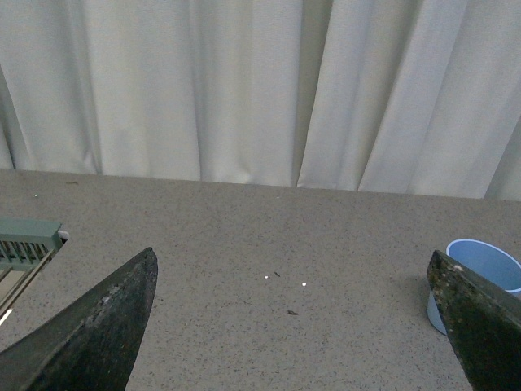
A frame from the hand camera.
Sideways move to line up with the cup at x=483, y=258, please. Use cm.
That's 25.8 centimetres right.

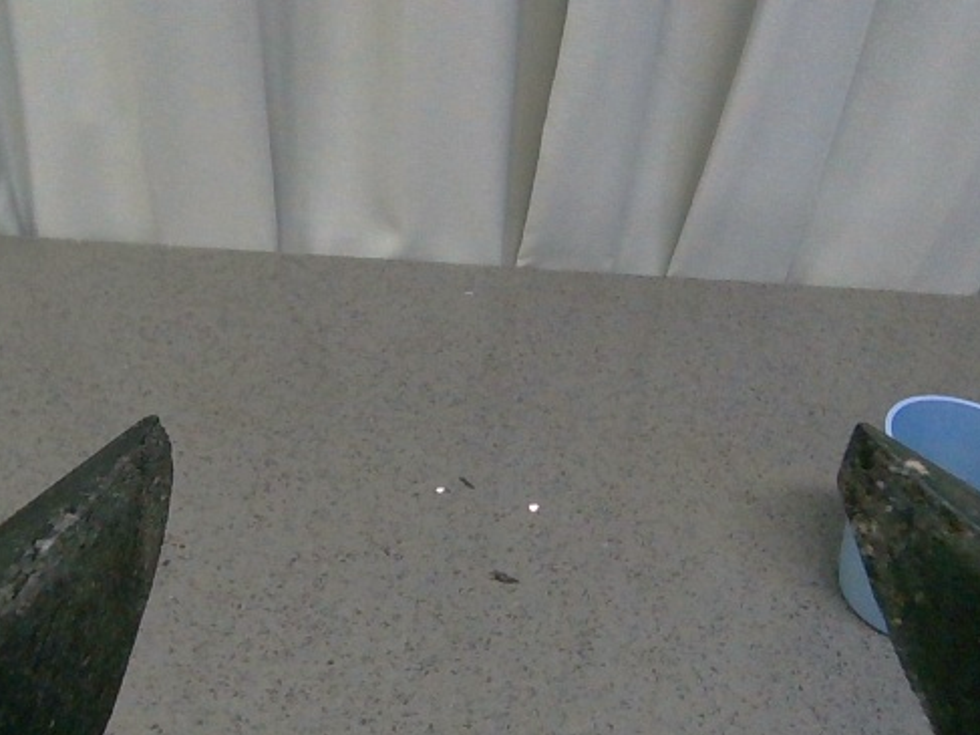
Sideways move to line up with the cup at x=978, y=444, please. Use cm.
That's 25.7 centimetres right.

